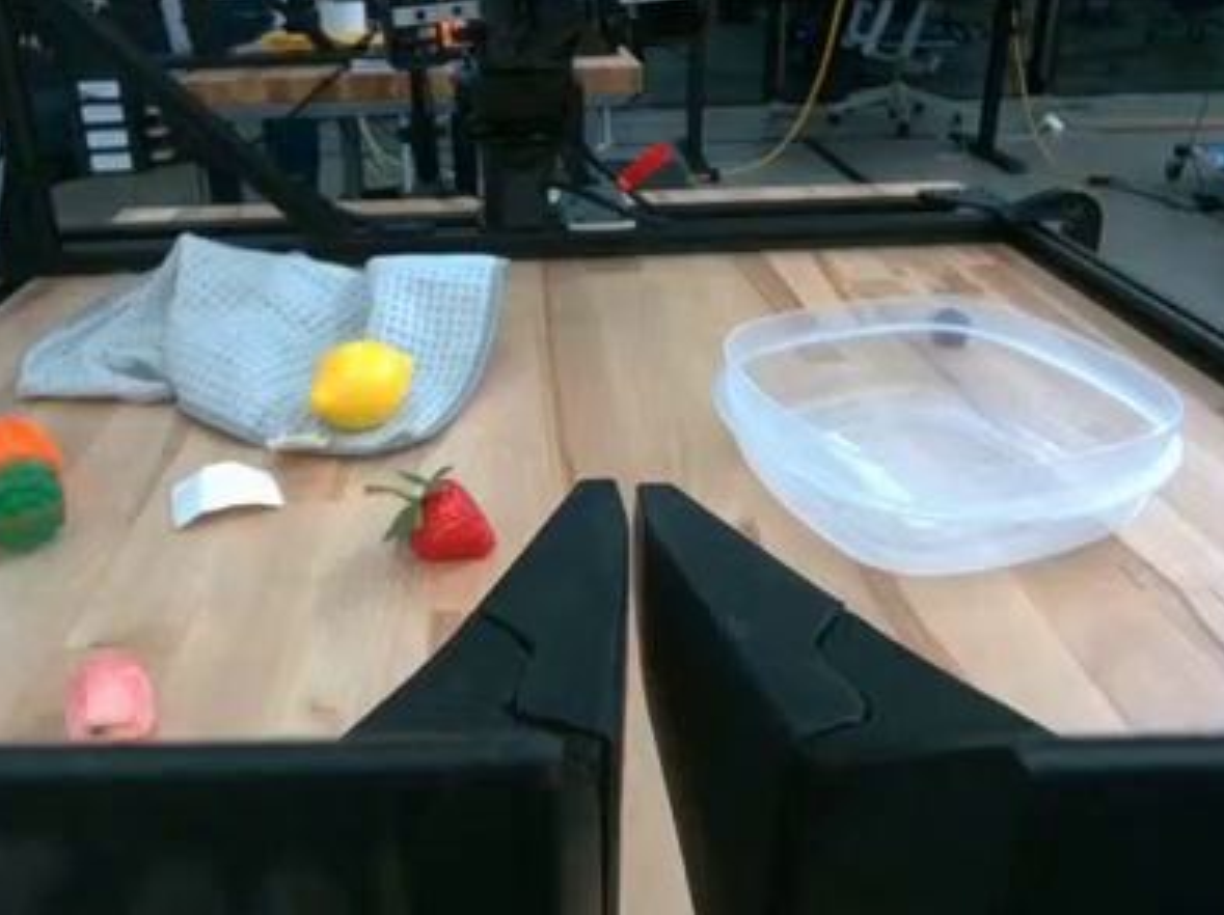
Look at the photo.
breadth of the yellow lemon at column 369, row 368	42 mm
true distance the small white card at column 232, row 483 to the yellow lemon at column 369, row 368	85 mm
